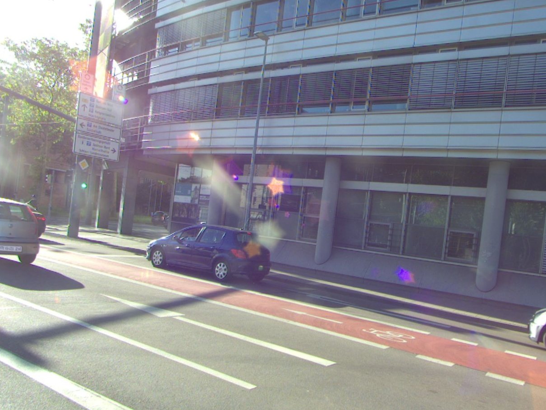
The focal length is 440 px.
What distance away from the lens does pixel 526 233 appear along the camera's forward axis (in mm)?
13365

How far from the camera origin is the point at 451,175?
48.6 ft

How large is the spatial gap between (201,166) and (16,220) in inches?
549

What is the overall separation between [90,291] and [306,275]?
8424 millimetres

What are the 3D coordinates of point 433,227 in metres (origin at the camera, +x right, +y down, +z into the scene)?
(5.57, 0.75, 14.97)

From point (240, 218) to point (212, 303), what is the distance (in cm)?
1152

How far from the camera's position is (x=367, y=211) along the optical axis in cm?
1636

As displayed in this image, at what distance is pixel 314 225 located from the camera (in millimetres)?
20534

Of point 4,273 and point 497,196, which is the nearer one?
point 4,273

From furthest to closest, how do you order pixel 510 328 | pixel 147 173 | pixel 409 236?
pixel 147 173, pixel 409 236, pixel 510 328

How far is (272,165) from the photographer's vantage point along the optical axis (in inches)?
775

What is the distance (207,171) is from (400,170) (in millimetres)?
11041

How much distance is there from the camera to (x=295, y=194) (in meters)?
18.9

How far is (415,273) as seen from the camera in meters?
14.5

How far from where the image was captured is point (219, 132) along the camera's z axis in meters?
19.9

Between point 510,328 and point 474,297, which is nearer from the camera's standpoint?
point 510,328

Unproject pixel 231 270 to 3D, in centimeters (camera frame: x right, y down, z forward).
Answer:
(-111, 175, 1233)

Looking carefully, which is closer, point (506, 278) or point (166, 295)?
point (166, 295)

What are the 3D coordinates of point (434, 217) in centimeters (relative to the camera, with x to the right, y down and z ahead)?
(572, 43, 1524)

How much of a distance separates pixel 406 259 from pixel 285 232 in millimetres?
5523

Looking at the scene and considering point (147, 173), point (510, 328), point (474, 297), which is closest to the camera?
point (510, 328)

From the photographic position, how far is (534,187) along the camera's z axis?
1329 cm

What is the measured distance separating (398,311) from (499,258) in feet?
14.6
